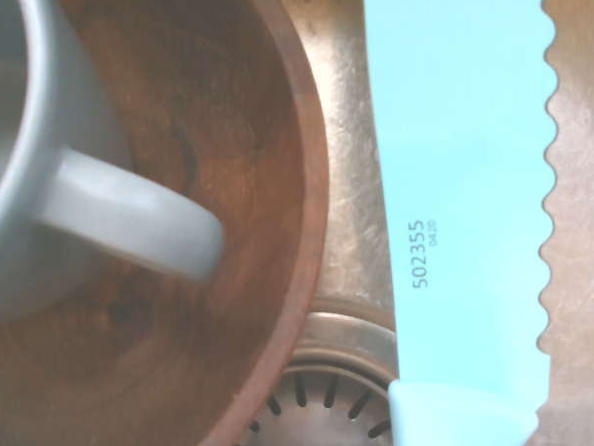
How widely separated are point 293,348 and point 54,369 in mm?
75

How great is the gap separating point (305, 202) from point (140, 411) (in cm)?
7.2

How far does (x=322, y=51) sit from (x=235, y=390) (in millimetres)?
113

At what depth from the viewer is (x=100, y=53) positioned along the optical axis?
17.6cm

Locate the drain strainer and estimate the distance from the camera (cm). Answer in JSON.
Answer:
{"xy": [325, 386], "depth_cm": 19.8}

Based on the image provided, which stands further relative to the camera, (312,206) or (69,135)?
(312,206)

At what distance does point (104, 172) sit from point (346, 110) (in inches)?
4.27

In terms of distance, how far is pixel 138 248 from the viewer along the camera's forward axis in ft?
0.34

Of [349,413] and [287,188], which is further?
[349,413]

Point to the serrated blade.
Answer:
(462, 187)

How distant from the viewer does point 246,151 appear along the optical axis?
0.17 meters

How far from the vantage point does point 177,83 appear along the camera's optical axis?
0.17 m

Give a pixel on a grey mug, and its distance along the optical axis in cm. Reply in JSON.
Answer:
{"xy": [76, 207], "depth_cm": 9.8}

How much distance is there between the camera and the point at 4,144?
6.65 inches

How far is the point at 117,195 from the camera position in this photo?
10.0 cm

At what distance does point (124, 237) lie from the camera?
101mm

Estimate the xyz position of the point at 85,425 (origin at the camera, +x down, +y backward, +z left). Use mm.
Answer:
(53, -161, 56)

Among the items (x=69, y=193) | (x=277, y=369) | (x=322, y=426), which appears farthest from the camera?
(x=322, y=426)

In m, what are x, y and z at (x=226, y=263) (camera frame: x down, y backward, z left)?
(0.011, -0.168, 0.020)

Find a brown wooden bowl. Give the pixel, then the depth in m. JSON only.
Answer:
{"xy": [232, 238], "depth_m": 0.169}

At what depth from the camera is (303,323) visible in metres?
0.14
